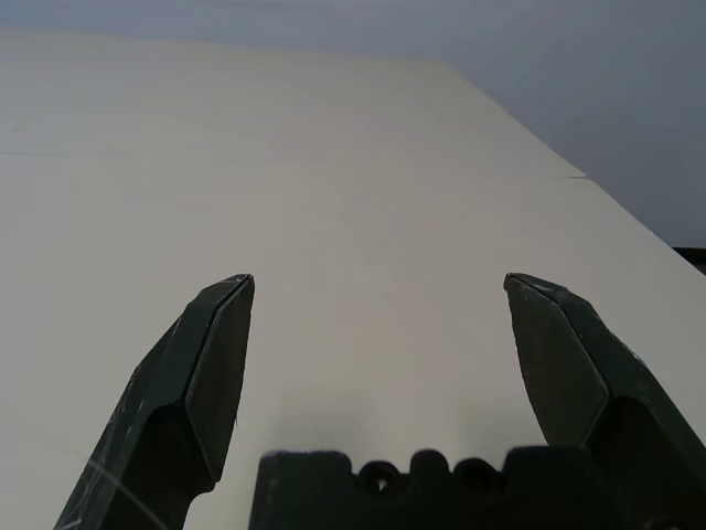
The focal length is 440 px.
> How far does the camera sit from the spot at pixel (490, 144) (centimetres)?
49.4cm
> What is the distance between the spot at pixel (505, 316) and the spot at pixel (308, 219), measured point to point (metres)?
0.155m
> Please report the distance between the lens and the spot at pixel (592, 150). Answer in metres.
0.961m
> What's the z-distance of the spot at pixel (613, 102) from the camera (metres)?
0.889m
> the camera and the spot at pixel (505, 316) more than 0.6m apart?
no
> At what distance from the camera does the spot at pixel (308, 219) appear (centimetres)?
32.4cm
